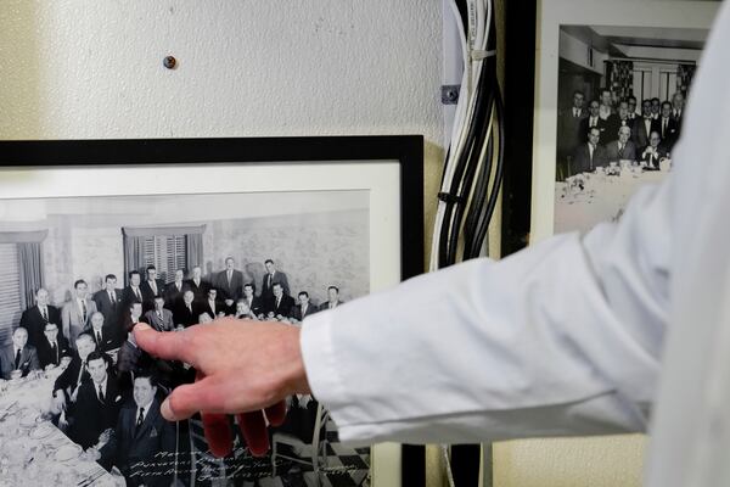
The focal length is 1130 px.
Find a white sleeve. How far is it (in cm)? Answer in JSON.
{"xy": [506, 342], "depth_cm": 114.1}
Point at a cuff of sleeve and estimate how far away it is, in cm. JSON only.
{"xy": [321, 359], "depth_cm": 118.3}
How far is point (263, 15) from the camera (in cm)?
147.4
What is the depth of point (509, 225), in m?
1.54
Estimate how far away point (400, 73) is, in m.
1.51
